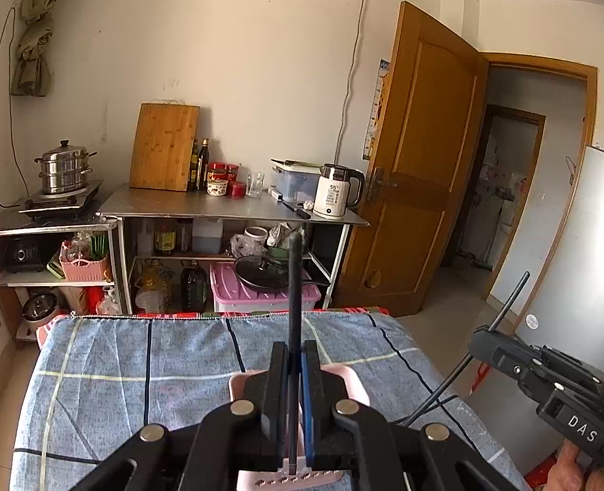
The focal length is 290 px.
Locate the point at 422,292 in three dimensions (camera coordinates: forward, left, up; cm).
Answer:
(196.7, -87.7, -32.8)

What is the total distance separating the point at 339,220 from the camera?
1294 mm

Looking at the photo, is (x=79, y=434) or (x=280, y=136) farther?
(x=280, y=136)

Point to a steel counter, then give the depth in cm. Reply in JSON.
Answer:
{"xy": [221, 209], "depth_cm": 119.4}

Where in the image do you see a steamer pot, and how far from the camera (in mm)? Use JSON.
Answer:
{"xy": [64, 169], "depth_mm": 875}

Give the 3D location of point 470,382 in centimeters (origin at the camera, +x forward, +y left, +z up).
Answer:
(142.5, -104.7, -80.3)

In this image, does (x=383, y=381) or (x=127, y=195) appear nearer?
(x=383, y=381)

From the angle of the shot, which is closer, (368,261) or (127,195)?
(127,195)

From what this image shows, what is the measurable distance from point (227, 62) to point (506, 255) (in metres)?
2.797

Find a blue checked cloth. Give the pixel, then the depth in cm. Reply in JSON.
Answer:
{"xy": [131, 375], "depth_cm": 37.6}

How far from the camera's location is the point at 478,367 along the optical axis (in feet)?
5.147

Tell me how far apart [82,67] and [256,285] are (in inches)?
57.26

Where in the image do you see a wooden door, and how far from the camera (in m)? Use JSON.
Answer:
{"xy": [420, 162], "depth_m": 1.471}

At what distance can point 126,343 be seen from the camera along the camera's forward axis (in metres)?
0.430

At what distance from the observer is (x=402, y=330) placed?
647mm

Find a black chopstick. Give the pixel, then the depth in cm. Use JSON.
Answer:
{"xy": [294, 299], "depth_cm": 11.1}

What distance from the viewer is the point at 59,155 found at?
2.763ft

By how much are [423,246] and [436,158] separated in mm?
576

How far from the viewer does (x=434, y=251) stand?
1.825 metres

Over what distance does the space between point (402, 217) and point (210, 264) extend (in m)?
1.085

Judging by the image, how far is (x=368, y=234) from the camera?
5.085 feet

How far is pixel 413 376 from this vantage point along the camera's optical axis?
19.54 inches

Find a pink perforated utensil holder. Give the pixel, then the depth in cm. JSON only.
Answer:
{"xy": [287, 479], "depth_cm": 25.8}
